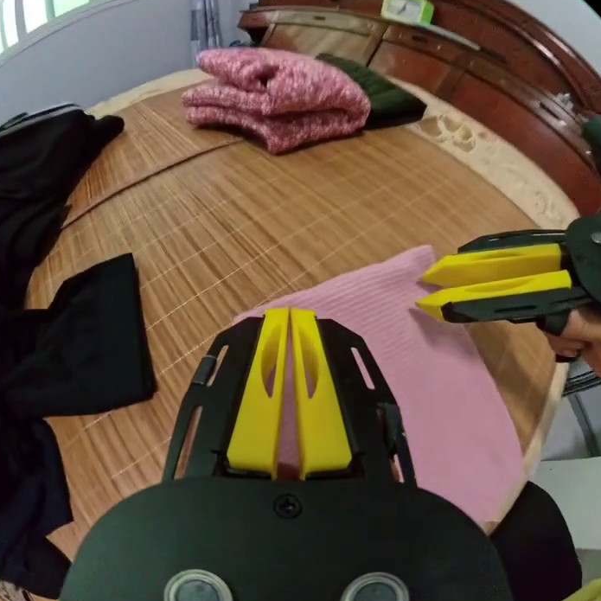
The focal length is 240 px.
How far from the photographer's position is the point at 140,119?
649mm

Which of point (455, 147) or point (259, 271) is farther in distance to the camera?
point (455, 147)

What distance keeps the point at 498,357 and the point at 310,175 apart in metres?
0.513

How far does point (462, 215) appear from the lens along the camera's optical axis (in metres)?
0.511

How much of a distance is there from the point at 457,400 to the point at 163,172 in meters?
0.711

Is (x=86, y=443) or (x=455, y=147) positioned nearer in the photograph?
(x=86, y=443)

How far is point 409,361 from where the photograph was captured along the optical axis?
0.968ft

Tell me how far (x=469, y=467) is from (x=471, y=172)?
33.43 inches

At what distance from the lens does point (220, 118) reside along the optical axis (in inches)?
20.28

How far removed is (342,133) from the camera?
1.963 ft

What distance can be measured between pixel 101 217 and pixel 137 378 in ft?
1.244

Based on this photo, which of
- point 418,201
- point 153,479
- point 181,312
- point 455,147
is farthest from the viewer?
point 455,147

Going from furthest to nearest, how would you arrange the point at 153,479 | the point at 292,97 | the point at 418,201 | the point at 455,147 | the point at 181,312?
the point at 455,147
the point at 418,201
the point at 292,97
the point at 181,312
the point at 153,479

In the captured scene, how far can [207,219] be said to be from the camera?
0.412 metres

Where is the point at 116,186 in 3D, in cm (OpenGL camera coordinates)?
(-42.9, 28.0, -44.2)

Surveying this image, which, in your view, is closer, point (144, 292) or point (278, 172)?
point (144, 292)

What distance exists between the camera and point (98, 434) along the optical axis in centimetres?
22.6

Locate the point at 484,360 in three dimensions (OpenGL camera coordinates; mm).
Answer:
(304, -92, -329)

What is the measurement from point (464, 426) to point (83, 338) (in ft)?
1.822

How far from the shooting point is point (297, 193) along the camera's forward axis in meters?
0.467

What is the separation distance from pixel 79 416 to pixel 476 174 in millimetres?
1164

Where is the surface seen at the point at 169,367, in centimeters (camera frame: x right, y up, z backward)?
(-17.3, -8.8, -28.7)

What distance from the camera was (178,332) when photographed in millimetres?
311
